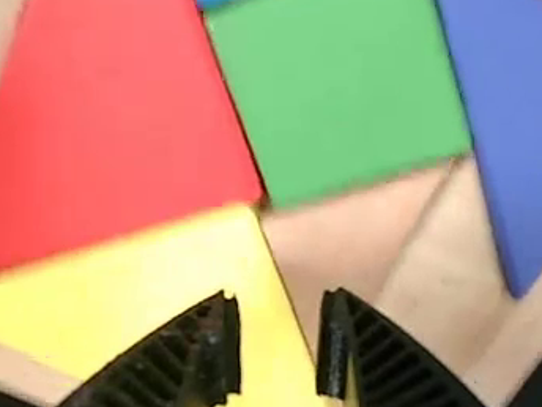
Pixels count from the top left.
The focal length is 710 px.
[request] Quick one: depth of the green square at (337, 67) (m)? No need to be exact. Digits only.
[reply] 0.12
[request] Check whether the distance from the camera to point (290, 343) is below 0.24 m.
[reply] yes
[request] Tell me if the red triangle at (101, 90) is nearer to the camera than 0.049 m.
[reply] no
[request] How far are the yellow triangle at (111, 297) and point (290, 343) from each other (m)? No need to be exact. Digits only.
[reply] 0.04
